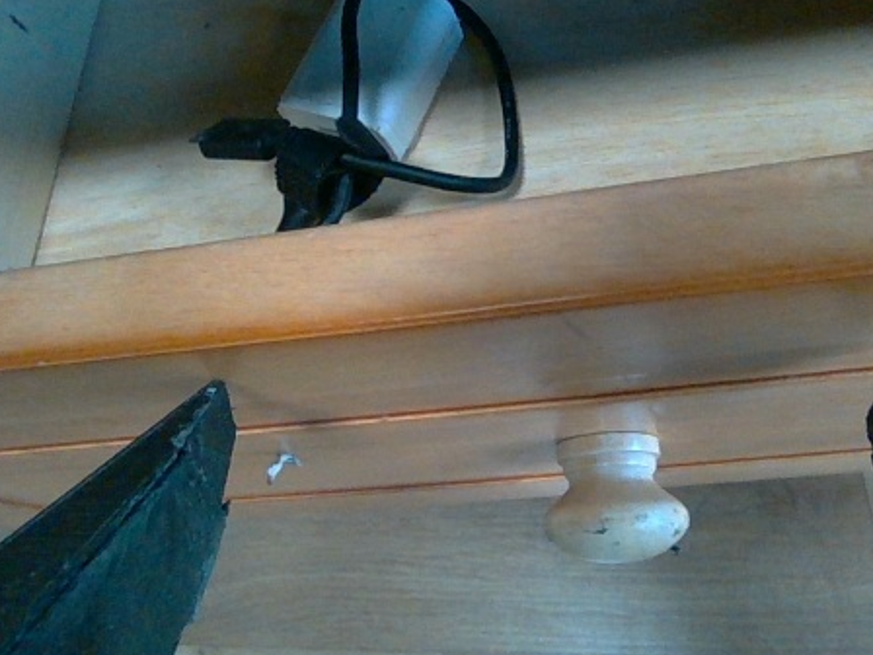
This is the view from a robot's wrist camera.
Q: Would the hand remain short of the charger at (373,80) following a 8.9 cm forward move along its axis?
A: yes
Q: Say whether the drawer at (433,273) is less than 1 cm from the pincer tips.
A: no
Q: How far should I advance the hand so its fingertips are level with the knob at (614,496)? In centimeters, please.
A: 1.0 cm
